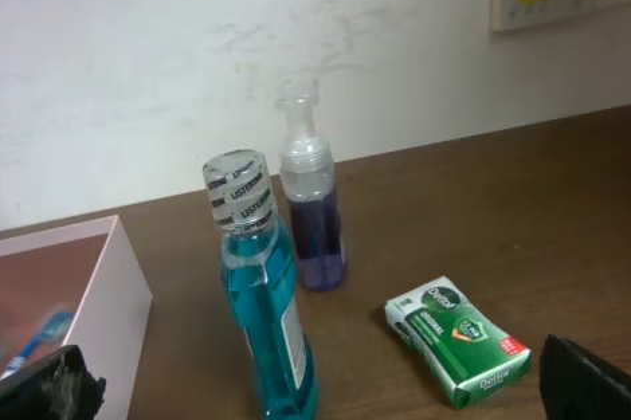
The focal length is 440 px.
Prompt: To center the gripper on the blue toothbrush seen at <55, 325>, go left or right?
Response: left

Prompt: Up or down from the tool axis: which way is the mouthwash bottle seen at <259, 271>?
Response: down

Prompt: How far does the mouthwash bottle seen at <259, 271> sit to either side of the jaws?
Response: 0.7 inches left

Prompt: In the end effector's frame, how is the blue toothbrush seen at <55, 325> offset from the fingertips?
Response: 8.7 inches left, 7.5 inches down, 9.5 inches forward

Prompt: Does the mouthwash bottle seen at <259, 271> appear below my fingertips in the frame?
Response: no

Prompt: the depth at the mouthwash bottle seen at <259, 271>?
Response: 8.3 inches

